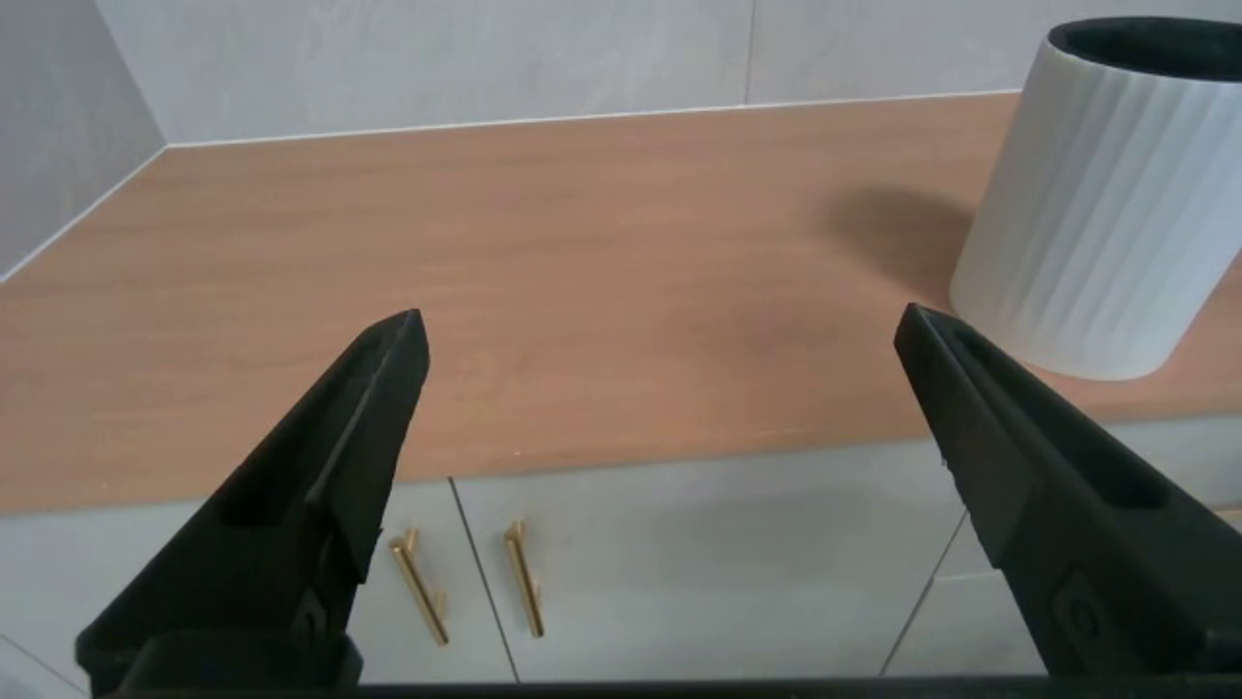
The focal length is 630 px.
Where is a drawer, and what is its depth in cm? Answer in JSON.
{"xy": [726, 569], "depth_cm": 55.0}
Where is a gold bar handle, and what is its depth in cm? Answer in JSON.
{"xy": [402, 544], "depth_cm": 44.6}
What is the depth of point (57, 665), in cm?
54.6
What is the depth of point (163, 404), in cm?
43.9
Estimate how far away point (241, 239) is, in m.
0.620
